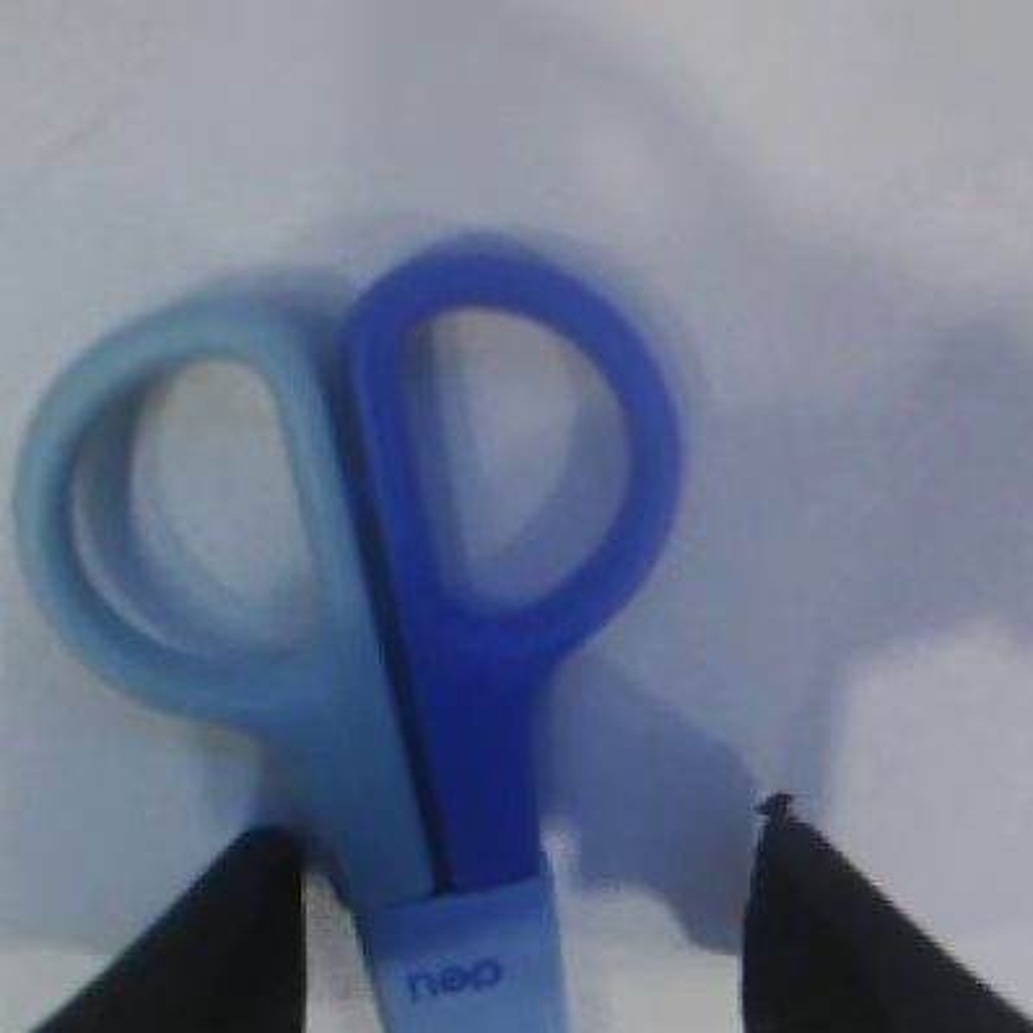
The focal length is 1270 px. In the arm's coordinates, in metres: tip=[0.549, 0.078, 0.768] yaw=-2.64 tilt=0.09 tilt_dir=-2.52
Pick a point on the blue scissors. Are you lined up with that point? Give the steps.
Blue scissors: pixel (424, 704)
Going straight down, the gripper lands at: (523, 916)
Error right in the image ≈ -0.009 m
Error up in the image ≈ 0.025 m
Image right, in the arm's axes = (cos(yaw), sin(yaw)) = (cos(-2.64), sin(-2.64)) = (-0.877, -0.481)
Image up, in the arm's axes = (-sin(yaw), cos(yaw)) = (0.481, -0.877)
Move = error right × image right + error up × image up = -0.009 × (-0.877, -0.481) + 0.025 × (0.481, -0.877) = (0.020, -0.018) m
Goal = tip + move = (0.549, 0.078) + (0.020, -0.018) = (0.569, 0.060) m
Distance to move = √(0.020² + (-0.018)²) = 0.027 m
Lined up (within 0.02 m)? 0.027 ≥ 0.02, so no
